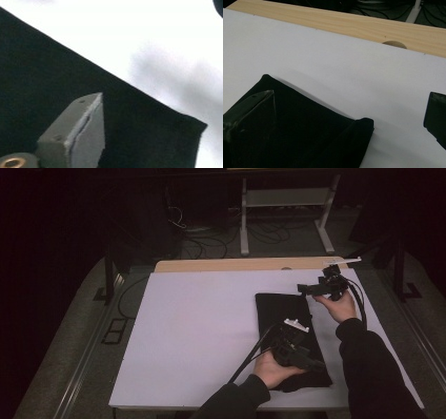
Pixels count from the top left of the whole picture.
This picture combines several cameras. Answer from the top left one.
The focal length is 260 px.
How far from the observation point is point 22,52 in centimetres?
16.6

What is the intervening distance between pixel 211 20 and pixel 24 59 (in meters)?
0.196

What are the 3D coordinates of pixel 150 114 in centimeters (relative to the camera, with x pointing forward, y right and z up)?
(17.5, 2.7, -2.1)

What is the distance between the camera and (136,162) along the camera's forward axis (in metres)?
0.154

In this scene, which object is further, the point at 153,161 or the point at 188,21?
the point at 188,21

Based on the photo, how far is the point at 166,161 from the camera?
0.162m

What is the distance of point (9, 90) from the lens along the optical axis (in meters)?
0.152

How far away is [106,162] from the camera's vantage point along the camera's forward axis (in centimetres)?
14.9

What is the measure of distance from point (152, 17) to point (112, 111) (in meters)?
0.108

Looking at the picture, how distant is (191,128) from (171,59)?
0.206ft

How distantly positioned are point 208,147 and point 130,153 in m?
0.067

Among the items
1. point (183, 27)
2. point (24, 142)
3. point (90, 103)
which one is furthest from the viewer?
point (183, 27)

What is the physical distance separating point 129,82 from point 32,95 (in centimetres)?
6.5

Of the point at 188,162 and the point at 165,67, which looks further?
the point at 165,67

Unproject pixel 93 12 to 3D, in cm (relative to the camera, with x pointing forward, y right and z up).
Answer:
(20.7, -1.2, 5.5)

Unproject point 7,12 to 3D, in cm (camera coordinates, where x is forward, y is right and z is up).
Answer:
(17.5, -6.2, 4.4)

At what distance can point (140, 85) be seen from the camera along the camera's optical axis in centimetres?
18.9

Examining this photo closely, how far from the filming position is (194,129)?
0.597 feet

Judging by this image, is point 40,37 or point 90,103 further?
point 40,37

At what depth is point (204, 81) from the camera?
21.6cm

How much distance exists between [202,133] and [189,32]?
103 millimetres

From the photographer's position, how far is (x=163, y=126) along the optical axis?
17.4 centimetres

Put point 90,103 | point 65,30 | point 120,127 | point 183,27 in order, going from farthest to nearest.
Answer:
point 183,27 → point 65,30 → point 120,127 → point 90,103
